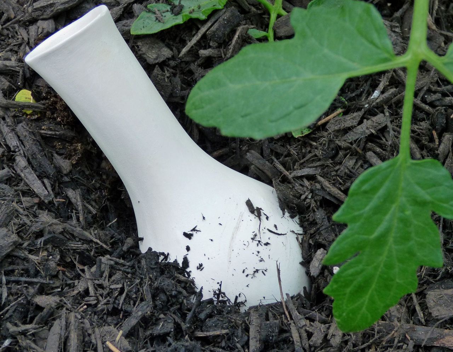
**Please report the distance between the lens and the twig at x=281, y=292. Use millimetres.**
About 428 millimetres

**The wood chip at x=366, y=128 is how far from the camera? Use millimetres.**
About 467 millimetres

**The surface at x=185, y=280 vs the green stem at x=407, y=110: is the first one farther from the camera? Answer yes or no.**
Yes

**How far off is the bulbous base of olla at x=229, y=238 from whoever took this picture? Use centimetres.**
About 42.4 centimetres

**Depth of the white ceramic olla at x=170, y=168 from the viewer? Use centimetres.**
About 41.9 centimetres

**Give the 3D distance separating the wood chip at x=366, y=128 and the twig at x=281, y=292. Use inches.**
About 5.1 inches

